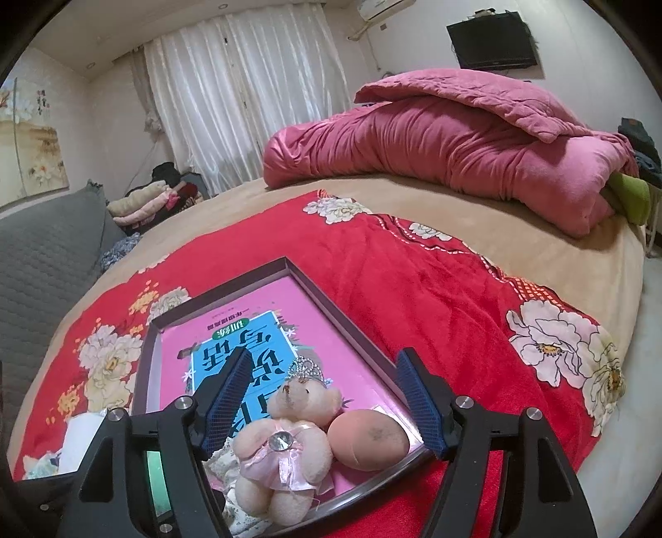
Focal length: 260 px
**What depth does the camera see the surface at (153, 176) at, in m? Just the number.**
2.082

**Give a pixel on the tray, and its distance along the optical axis in m.**
(331, 306), 0.245 m

**Where in the image do you see the peach sponge, and how far from the camera (in m)?**
(368, 438), 0.115 m

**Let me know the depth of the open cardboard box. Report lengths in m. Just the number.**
Not in view

**What's the length of the vector from the surface at (228, 92) to the bear seen at (286, 443), in m? Just the number.**
3.045

**Point to a folded pink quilt.**
(455, 145)

**Tell me the distance between the camera and the surface at (214, 162). Report lengths in m. Just the number.**
2.323

